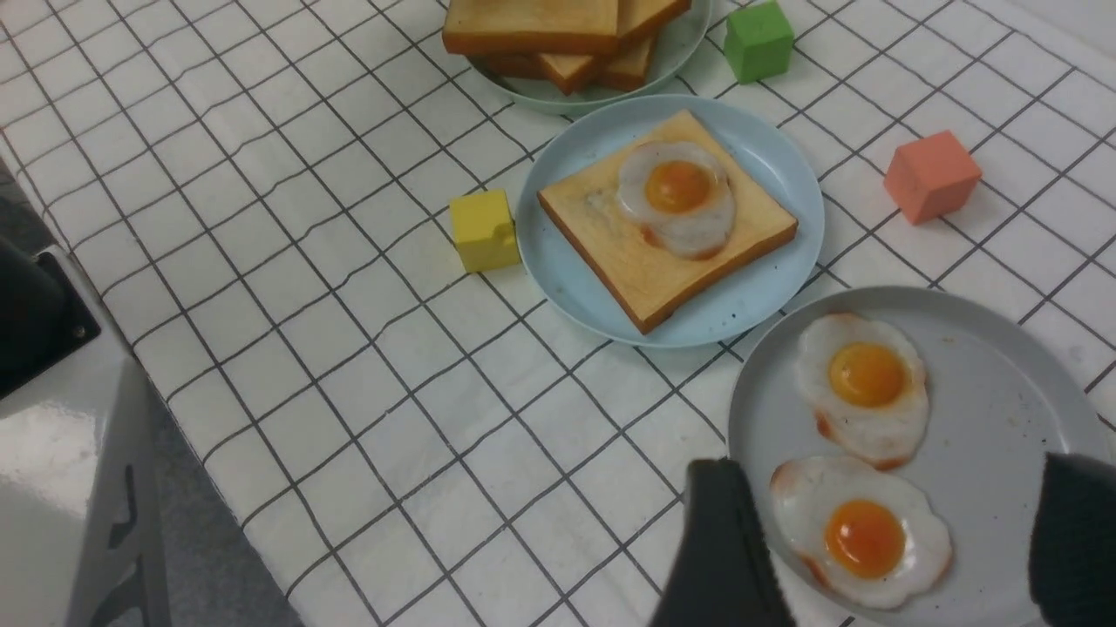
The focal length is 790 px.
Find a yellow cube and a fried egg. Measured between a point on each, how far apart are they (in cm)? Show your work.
Yellow cube: pixel (483, 231), depth: about 47.2 cm
Fried egg: pixel (675, 197), depth: about 47.9 cm
Offset in the image plane: about 11.7 cm
Depth offset = 47.9 - 47.2 = 0.7 cm
Total distance = sqrt(offset in the image plane^2 + depth offset^2) = sqrt(11.7^2 + 0.7^2) = 11.7 cm
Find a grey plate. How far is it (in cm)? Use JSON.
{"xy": [1003, 391], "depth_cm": 43.0}
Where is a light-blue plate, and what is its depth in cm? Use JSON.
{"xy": [758, 297], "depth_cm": 47.0}
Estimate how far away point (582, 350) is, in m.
0.466
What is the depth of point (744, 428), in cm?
43.0
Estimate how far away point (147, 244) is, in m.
0.534
